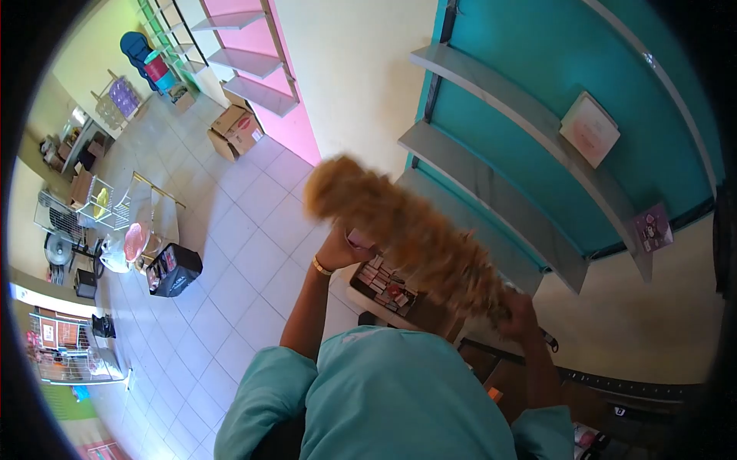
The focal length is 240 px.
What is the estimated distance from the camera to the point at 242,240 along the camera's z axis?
1.37 m

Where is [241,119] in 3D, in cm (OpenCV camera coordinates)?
(-89.6, -83.0, 131.6)

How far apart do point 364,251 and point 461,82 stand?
0.961 ft

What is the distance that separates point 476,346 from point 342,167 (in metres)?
1.19

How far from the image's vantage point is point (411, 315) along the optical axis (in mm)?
1214

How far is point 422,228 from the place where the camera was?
276 millimetres

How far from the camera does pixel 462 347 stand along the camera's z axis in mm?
1107

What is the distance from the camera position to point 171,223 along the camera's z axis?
1263mm

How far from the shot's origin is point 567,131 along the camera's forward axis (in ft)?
0.74

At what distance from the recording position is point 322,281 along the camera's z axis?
0.36 metres

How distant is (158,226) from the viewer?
1.25 metres

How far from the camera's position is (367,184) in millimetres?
267

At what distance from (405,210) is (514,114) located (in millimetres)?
217

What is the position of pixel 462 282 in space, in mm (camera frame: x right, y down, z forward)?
(117, 56, 280)

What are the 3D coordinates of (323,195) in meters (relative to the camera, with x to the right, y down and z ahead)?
(-0.054, -0.049, 0.267)
